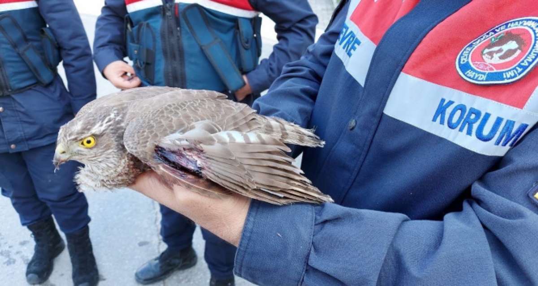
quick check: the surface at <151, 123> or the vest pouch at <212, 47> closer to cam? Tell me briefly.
The surface at <151, 123> is closer.

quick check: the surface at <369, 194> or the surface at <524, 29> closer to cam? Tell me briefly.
The surface at <524, 29> is closer.

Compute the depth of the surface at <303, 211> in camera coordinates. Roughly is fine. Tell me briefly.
That's 828 millimetres.

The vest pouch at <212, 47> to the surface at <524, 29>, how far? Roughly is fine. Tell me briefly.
Just about 908 millimetres.

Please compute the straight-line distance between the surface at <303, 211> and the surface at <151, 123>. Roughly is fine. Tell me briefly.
I get 336 millimetres.

